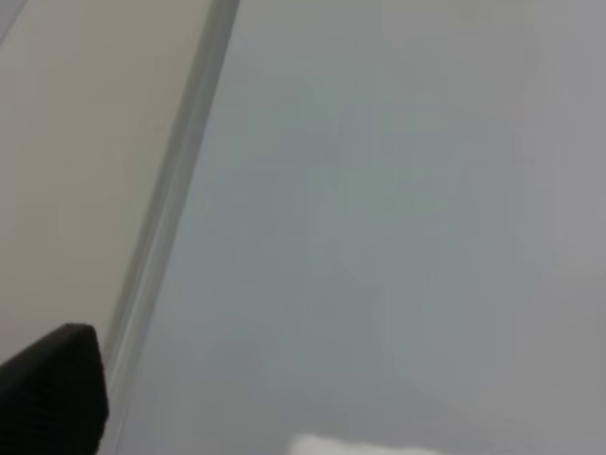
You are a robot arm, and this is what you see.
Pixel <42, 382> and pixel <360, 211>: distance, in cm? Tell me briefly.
Going straight from pixel <42, 382> to pixel <360, 211> covers 30 centimeters.
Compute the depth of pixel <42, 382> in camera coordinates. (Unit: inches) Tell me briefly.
Pixel <42, 382> is at a depth of 4 inches.
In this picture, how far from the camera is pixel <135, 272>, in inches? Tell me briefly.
The distance from the camera to pixel <135, 272> is 14 inches.
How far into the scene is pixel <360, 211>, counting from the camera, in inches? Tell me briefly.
Measured from the camera, pixel <360, 211> is 15 inches away.
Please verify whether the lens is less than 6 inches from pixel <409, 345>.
No.
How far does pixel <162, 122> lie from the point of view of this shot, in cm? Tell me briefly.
Measured from the camera, pixel <162, 122> is 43 centimeters away.
